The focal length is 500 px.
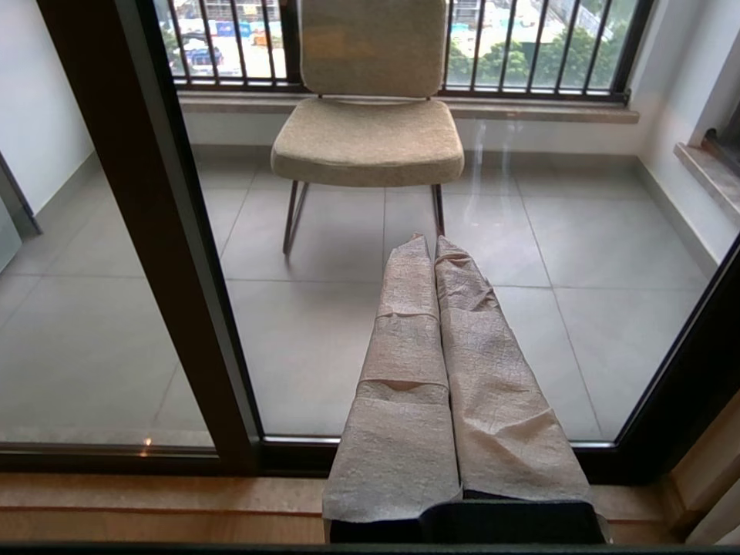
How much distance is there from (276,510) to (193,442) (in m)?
0.25

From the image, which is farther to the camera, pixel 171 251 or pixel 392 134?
pixel 392 134

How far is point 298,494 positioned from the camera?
1119 millimetres

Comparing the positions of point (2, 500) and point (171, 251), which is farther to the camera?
point (2, 500)

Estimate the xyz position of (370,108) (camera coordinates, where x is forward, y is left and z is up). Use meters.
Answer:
(1.717, -0.004, 0.570)

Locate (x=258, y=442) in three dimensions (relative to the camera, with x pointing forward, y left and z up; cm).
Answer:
(112.6, 24.7, -37.2)

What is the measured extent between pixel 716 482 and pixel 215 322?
3.068 ft

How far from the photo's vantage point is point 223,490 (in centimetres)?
112.2

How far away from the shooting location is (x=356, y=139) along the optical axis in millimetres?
1525

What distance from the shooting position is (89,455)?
3.690 feet

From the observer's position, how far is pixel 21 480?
1125mm

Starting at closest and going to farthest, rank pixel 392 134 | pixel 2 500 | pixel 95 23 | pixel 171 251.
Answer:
pixel 95 23 < pixel 171 251 < pixel 2 500 < pixel 392 134

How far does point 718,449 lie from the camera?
87.1 cm

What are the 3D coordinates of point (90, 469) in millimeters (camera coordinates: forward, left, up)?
(1137, 626, -431)

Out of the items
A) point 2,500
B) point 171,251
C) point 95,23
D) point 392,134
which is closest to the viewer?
point 95,23

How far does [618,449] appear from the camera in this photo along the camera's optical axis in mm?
1085

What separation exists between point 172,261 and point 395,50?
1188 mm

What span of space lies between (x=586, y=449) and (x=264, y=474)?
0.74 meters

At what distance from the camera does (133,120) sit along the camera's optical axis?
599 millimetres

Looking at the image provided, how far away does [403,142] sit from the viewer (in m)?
1.52

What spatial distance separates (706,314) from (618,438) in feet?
1.42

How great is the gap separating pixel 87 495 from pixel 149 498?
0.448 feet
